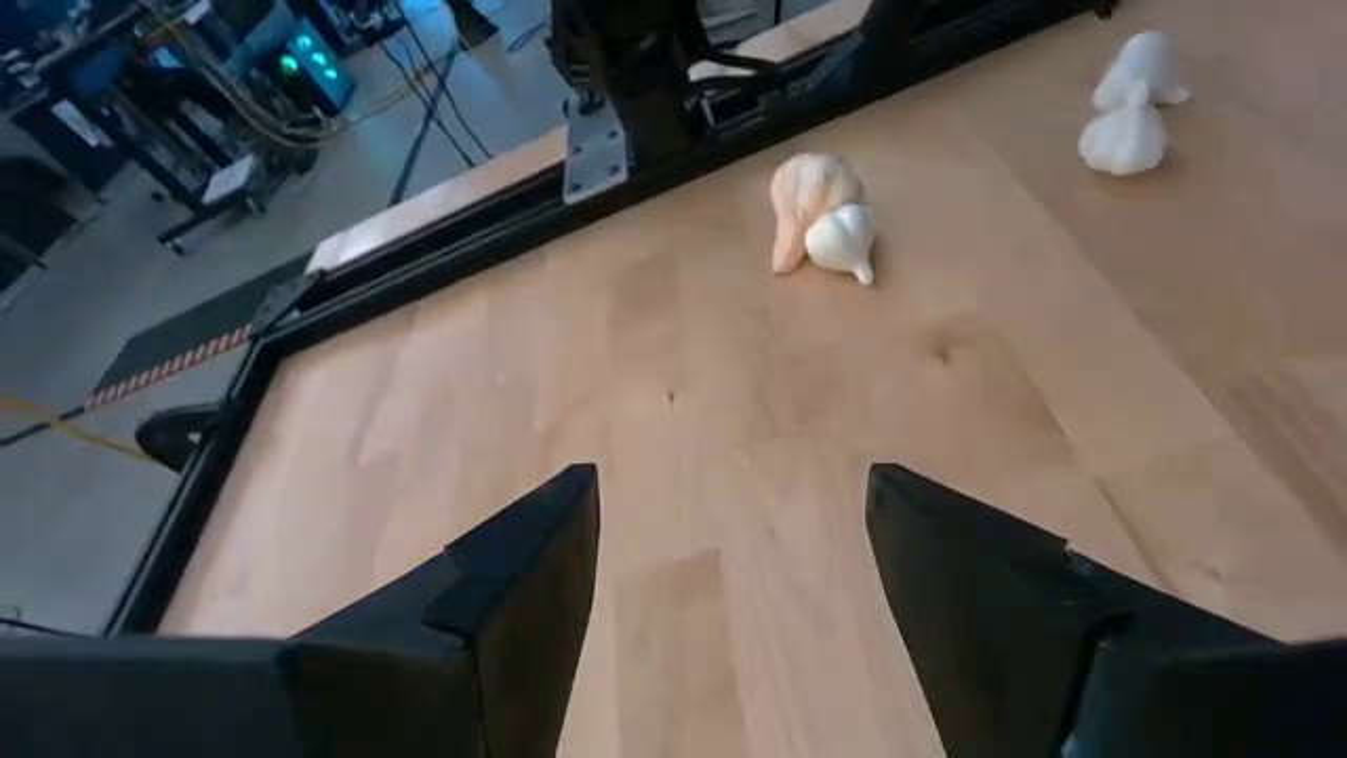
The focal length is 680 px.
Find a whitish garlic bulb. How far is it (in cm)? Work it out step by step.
Pixel: (1124, 137)
Edge pixels: (1107, 113), (1154, 167)
Size in the image = √((1154 − 1107)² + (167 − 113)²) = 72 px
Real size ≈ 3.3 cm
Distance from the camera = focal length × real size / size in the image = 680 × 3.3 / 72 = 31.2 cm
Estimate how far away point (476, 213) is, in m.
0.531
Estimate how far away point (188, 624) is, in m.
0.388
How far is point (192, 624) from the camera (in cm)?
38.6
